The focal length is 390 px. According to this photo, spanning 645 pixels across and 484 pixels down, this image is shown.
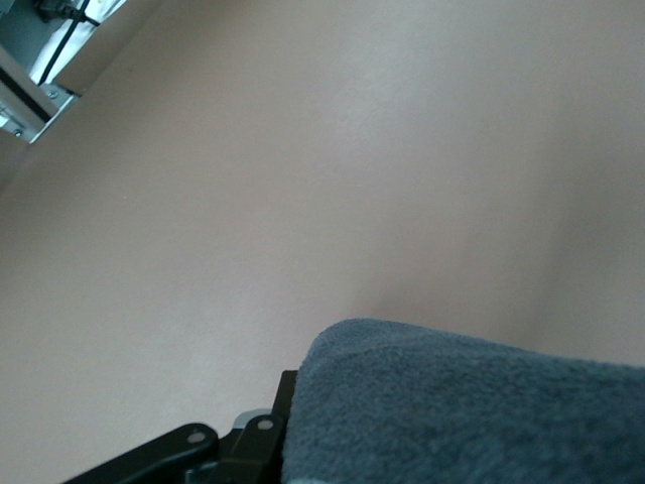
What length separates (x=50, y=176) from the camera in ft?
1.392

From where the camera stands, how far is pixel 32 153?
0.430 m

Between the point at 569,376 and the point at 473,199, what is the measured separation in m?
0.406

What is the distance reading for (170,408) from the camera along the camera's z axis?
14.55 inches

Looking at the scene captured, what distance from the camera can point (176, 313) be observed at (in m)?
0.395

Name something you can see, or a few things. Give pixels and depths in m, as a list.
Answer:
- towel (474, 413): 0.084 m

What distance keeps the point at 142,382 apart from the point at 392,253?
0.936 feet

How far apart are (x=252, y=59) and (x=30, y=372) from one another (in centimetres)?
42.1

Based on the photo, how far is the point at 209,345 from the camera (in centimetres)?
38.9

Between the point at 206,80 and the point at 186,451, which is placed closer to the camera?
the point at 186,451

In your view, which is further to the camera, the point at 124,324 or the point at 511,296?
the point at 511,296

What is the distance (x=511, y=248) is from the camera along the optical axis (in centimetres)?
44.7

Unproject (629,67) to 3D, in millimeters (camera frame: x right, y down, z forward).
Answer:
(423, -250, 541)

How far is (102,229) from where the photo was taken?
41.3 cm

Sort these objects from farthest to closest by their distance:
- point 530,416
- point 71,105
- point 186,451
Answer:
point 71,105 > point 186,451 > point 530,416

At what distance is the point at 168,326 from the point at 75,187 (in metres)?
0.189

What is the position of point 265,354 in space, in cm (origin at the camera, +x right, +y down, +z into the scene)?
(-6.0, 10.8, 39.1)

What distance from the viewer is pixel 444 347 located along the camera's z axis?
0.110m
